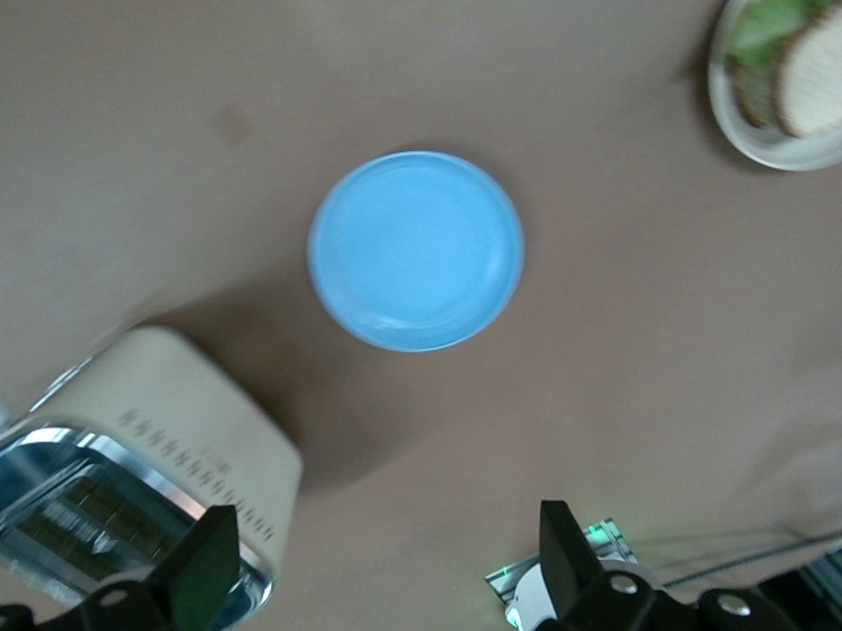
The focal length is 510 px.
> Would the blue plate at [416, 253] make it through a 500 millimeters-wide passage?
Yes
